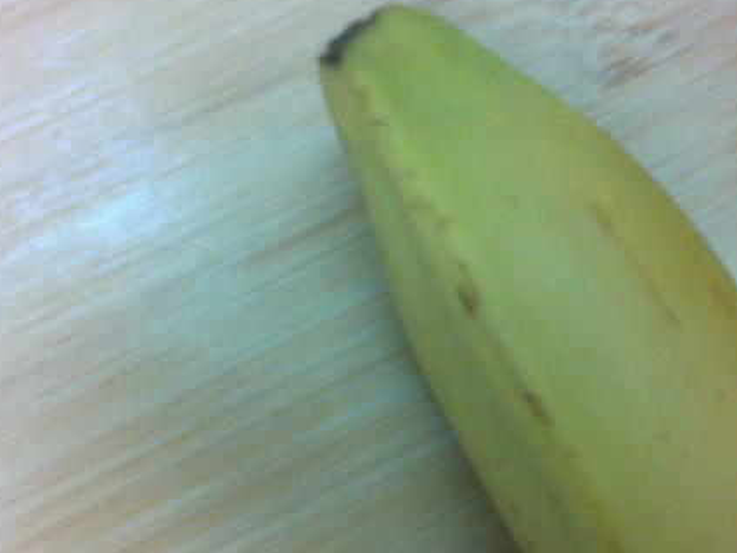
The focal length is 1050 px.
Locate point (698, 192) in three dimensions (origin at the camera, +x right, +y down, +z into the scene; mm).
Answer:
(45, -12, 143)

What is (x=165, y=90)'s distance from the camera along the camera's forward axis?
13.9 cm

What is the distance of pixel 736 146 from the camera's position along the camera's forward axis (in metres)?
0.142

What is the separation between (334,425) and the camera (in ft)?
0.470

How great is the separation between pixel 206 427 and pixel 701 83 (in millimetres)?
81

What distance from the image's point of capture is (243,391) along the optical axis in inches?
5.59

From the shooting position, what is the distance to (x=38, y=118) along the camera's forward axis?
138mm

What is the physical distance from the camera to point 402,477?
0.145 metres

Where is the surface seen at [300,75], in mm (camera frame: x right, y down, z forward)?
(-9, -27, 140)

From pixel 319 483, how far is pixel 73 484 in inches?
1.26

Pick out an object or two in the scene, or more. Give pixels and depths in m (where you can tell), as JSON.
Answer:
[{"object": "banana", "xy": [604, 410]}, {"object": "tray", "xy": [121, 410], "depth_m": 0.141}]

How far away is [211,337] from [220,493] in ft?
0.069

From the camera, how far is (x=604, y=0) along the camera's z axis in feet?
0.459

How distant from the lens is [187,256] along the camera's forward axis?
14.0 cm
